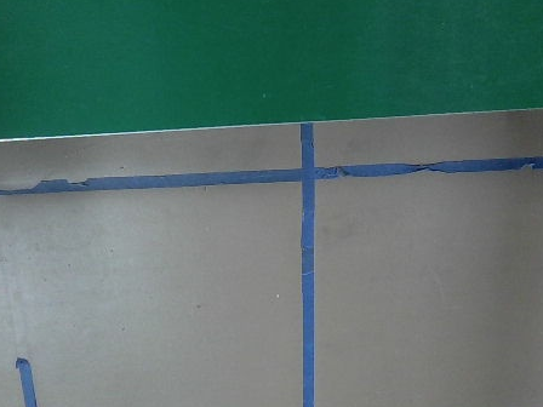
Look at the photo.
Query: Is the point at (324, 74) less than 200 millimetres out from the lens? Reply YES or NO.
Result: NO.
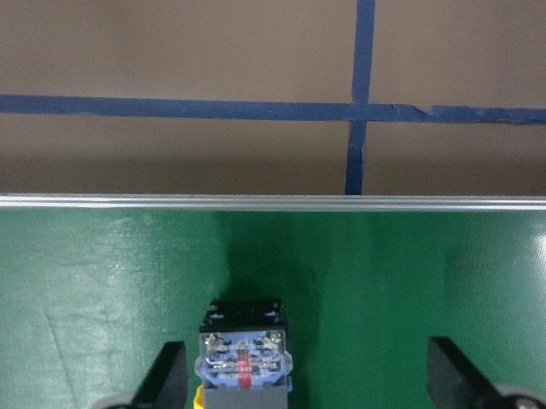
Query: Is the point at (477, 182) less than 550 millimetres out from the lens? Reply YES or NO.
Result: YES.
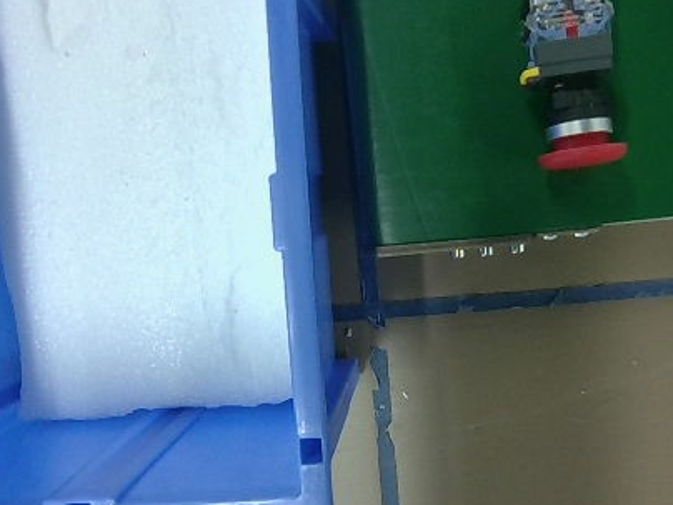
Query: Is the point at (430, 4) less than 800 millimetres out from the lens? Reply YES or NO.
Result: YES.
